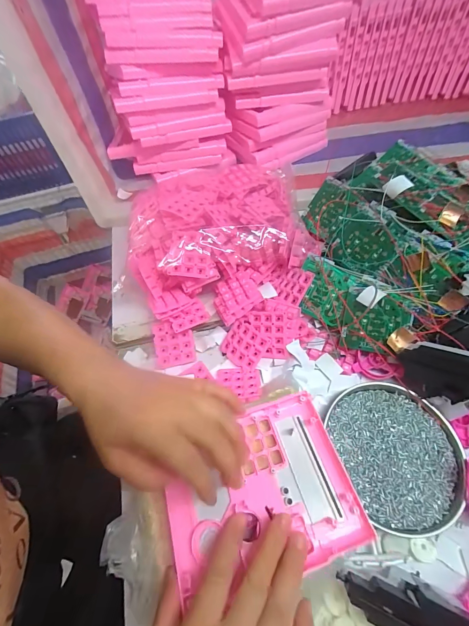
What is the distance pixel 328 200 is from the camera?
0.416 metres

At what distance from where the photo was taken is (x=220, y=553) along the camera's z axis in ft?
0.759

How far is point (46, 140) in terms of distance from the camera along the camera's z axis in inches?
57.83

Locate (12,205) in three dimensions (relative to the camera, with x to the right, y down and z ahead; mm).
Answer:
(-784, -379, 1031)

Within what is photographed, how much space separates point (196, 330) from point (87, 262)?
1.129 metres

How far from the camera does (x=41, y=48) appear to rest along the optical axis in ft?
1.158

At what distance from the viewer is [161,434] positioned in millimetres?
218

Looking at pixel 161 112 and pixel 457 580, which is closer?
pixel 457 580

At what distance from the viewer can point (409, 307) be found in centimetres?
33.5

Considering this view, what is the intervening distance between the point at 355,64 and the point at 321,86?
0.174 metres

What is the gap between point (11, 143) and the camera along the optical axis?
1493 mm

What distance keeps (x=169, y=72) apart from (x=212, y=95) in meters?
0.072

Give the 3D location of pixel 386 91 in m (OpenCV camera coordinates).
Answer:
(0.331, -0.481, 0.633)

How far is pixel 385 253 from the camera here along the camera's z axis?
1.198 feet

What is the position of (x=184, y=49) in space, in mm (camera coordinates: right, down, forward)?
(-73, -383, 423)

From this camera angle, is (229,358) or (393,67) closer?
(229,358)

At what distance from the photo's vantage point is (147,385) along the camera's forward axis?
25.2 cm

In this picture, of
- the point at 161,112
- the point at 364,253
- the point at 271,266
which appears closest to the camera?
the point at 364,253

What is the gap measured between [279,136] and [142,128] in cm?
23.3

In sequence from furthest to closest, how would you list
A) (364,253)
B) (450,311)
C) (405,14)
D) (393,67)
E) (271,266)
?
(393,67) > (405,14) > (271,266) > (364,253) > (450,311)

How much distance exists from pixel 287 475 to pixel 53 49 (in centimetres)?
58.3

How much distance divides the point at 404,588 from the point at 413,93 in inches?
33.12

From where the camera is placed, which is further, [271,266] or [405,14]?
[405,14]
